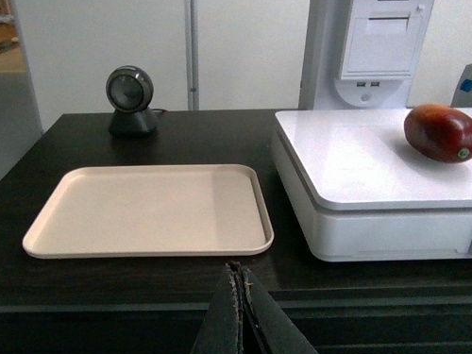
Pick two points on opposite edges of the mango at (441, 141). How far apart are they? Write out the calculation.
Actual span ≈ 6.5 cm
Edge pixels: (437, 161), (449, 106)
Apparent span = √((449 - 437)² + (161 - 106)²) = 56 px
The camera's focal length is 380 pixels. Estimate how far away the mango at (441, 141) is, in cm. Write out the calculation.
Depth = focal length × actual span / apparent span = 380 × 6.5 / 56 = 44.1 cm
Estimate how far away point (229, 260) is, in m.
0.43
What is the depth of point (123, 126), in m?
0.75
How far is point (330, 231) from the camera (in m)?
0.38
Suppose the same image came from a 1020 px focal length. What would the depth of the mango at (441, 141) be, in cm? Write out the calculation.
Depth = focal length × actual span / apparent span = 1020 × 6.5 / 56 = 118.4 cm
